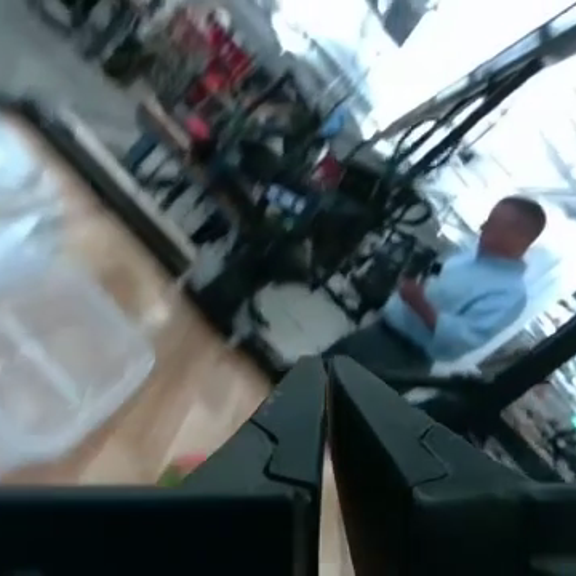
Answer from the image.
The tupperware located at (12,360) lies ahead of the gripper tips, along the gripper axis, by 8.7 inches.
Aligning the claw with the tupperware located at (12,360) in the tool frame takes 7.9 inches to the left and 4.4 inches down.
